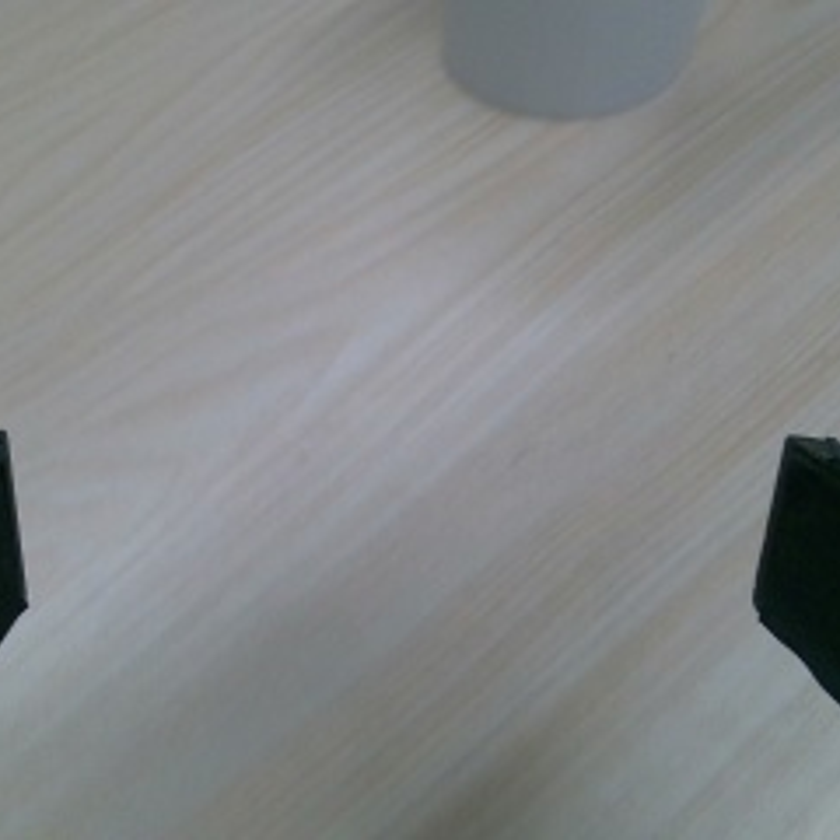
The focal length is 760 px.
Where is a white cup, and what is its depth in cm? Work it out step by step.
Pixel: (561, 61)
Endpoints: (446, 59), (687, 59)
Apparent span = 687 − 446 = 241 px
Physical span ≈ 7.6 cm
Distance from the camera = focal length × physical span / apparent span = 760 × 7.6 / 241 = 24.0 cm
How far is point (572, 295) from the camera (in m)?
0.208
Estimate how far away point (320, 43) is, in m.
0.282
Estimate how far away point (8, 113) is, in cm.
28.3
